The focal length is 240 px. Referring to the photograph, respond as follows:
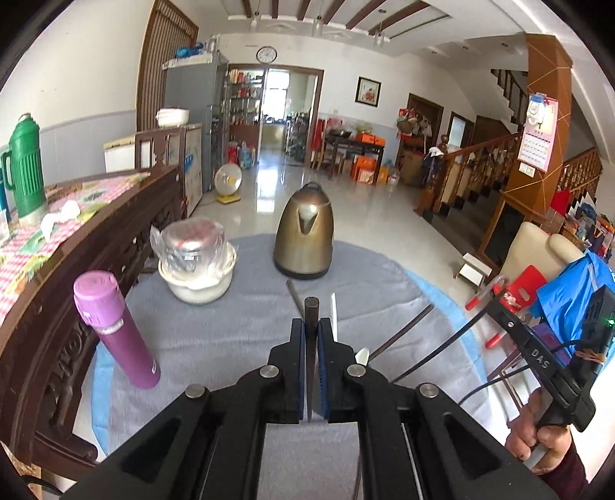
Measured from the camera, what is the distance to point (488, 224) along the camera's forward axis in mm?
2261

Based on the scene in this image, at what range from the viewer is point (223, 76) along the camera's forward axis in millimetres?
2431

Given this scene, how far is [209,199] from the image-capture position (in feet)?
8.452

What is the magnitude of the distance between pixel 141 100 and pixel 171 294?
2.388 metres

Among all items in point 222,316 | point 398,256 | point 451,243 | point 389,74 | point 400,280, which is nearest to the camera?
point 222,316

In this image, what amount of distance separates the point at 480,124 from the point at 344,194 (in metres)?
4.154

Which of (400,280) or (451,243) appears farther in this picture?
(451,243)

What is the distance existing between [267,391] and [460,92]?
612.4cm

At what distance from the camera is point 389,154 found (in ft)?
14.494

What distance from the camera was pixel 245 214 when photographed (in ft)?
7.627

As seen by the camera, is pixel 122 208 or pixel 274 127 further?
pixel 274 127

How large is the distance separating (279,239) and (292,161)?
4.240 metres

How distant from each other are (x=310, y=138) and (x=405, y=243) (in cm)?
296.5

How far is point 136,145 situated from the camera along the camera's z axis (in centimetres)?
114.3

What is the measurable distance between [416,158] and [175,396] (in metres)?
5.046

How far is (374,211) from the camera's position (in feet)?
9.470

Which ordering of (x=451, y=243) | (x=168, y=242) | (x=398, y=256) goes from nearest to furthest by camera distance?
(x=168, y=242)
(x=398, y=256)
(x=451, y=243)

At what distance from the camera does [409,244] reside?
2.236 meters

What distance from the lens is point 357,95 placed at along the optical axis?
147.51 inches

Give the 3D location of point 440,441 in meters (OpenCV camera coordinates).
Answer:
(0.034, 0.048, 0.038)

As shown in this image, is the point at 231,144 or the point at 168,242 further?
the point at 231,144

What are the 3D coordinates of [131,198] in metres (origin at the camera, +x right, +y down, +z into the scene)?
(-0.455, -0.141, 0.477)

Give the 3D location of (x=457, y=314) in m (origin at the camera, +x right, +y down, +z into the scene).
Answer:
(0.412, 0.171, 0.537)
